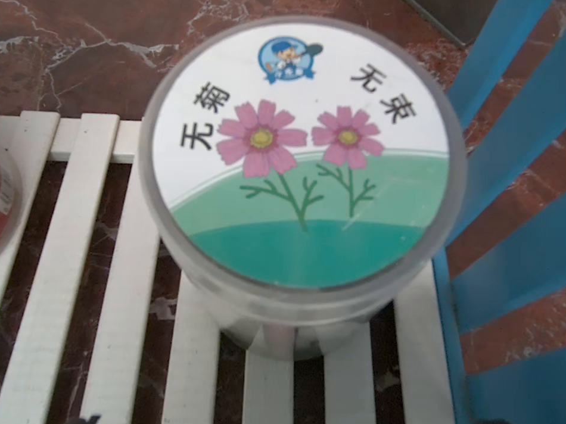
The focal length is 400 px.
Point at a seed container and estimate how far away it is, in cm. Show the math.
Pixel: (305, 156)
Endpoints: (171, 252), (435, 84)
Span in the image = sqrt((435 - 171)^2 + (252 - 84)^2) = 313 px
Physical span: about 8.2 cm
Depth = focal length * physical span / span in the image = 400 * 8.2 / 313 = 10.5 cm
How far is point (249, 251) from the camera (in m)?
0.090
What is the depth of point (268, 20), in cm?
11.9
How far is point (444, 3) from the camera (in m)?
0.282
